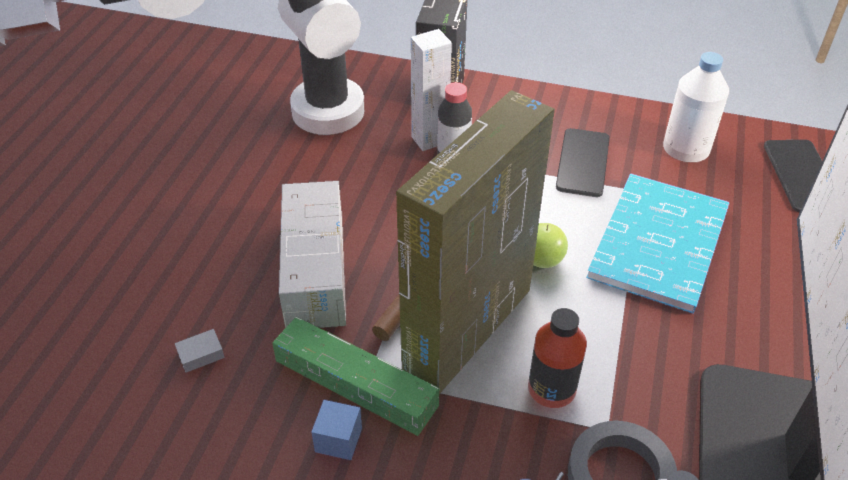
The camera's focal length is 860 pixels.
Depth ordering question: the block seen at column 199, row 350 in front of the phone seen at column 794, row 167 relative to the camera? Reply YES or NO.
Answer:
YES
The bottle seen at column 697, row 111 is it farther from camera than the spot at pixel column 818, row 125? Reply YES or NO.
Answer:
NO
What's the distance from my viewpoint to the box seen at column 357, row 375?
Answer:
971 mm
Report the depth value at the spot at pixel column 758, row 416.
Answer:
966 mm
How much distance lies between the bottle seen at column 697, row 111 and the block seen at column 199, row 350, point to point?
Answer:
750 mm
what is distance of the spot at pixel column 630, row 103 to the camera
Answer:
1381 mm
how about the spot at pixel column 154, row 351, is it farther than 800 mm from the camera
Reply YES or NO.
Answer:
YES
